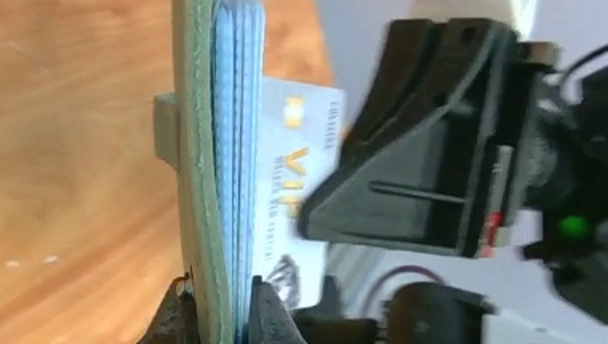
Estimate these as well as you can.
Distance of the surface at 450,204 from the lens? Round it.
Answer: The distance from the camera to the surface at 450,204 comes out to 30 centimetres.
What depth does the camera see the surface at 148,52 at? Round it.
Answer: From the viewpoint of this photo, the surface at 148,52 is 45 centimetres away.
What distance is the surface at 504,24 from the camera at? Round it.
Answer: The distance from the camera to the surface at 504,24 comes out to 30 centimetres.
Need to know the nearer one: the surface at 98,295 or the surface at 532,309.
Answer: Of the surface at 98,295 and the surface at 532,309, the camera is closer to the surface at 98,295.
